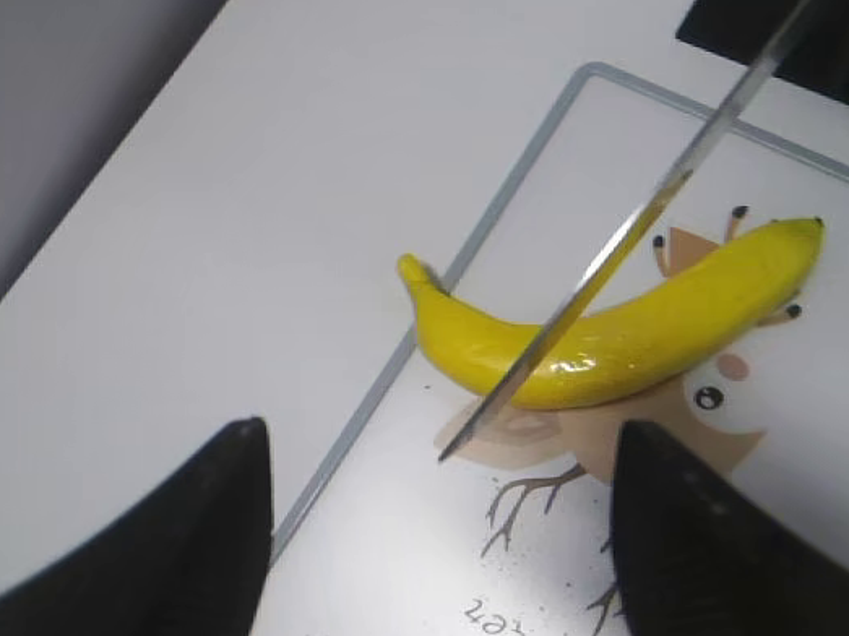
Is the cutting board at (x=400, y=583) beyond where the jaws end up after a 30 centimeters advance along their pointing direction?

No.

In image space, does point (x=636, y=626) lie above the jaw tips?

No.

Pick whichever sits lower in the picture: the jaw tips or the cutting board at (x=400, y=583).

The cutting board at (x=400, y=583).

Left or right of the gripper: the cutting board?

Left.

